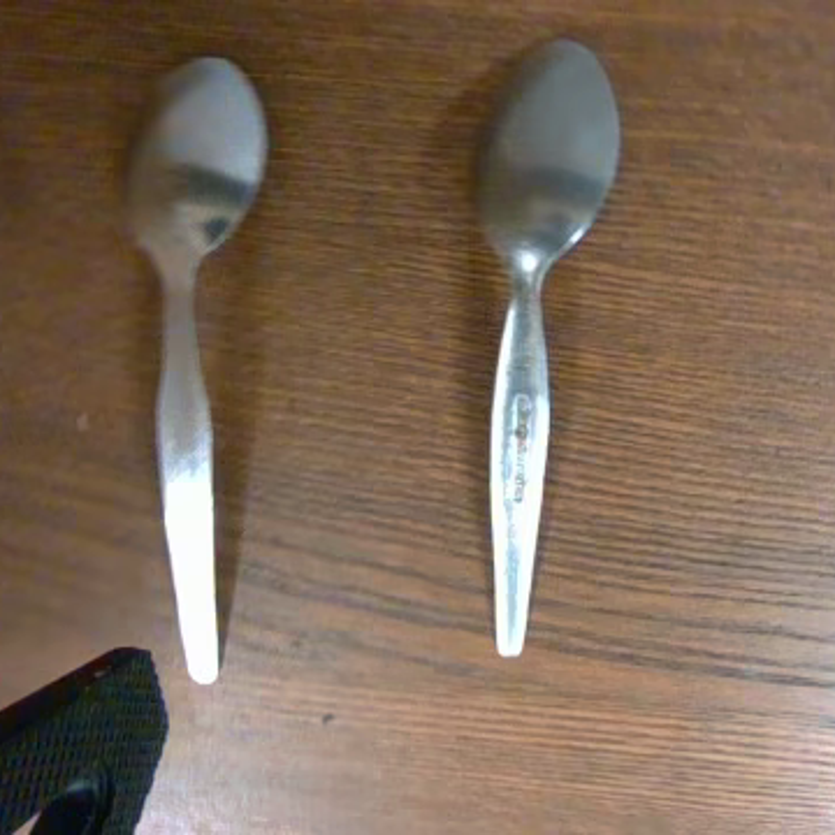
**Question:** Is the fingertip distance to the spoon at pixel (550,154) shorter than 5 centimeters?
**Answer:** No.

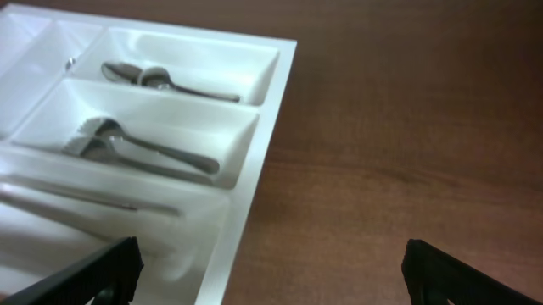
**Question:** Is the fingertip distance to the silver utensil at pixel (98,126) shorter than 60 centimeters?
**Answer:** Yes.

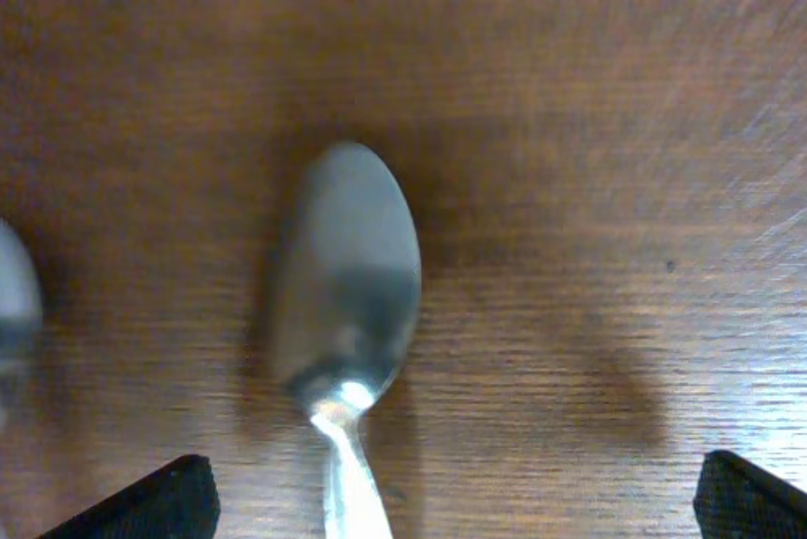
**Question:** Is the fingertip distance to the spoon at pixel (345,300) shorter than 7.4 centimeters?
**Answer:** Yes.

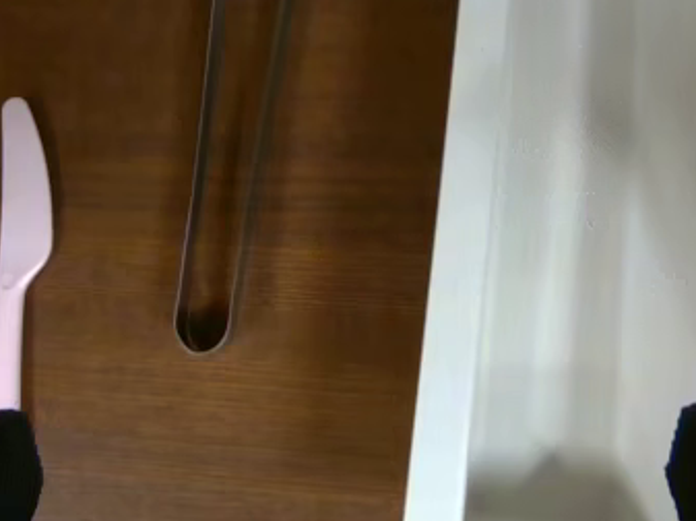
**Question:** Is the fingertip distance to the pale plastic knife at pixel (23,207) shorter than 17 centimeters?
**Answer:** No.

